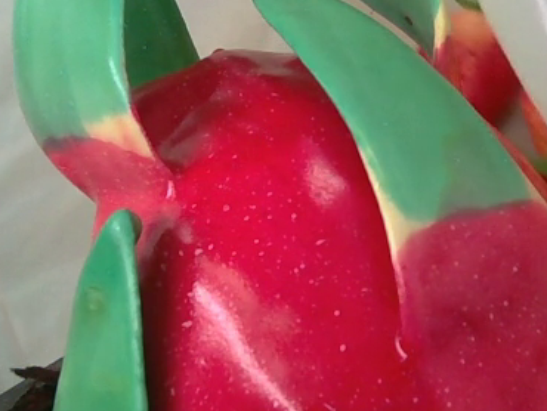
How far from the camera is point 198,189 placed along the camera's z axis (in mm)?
72

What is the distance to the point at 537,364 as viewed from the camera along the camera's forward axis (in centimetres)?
6.3

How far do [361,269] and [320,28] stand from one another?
1.25 inches

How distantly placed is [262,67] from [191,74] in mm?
10

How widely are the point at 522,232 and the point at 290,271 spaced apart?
28mm

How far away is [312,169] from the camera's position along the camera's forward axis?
6.8 cm

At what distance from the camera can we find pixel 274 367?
0.063 m

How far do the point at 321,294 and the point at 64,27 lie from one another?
48 millimetres

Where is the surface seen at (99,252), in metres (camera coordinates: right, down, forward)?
(-0.020, 0.005, 0.072)

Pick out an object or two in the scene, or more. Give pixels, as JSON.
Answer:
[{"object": "smaller red fruit", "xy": [478, 64]}]

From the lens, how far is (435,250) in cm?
6.3

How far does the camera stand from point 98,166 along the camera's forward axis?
80mm

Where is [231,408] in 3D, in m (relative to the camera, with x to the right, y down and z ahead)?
(-0.004, 0.021, 0.063)

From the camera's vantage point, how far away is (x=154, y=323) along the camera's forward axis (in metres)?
0.068

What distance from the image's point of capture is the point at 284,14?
7.7 cm
